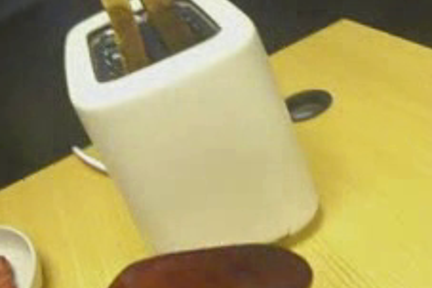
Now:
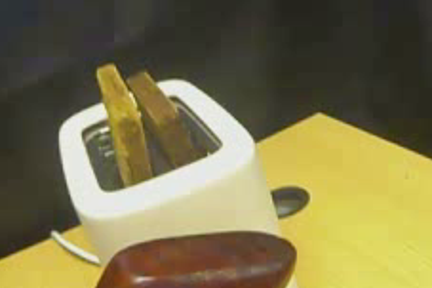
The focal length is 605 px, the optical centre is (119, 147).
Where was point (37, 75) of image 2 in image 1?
out of view
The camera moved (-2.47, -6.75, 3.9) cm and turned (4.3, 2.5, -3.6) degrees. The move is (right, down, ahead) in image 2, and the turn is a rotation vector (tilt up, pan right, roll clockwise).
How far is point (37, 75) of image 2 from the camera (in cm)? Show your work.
Same point in image 1: out of view, so can't triangulate
Depth ≈ 66.2 cm
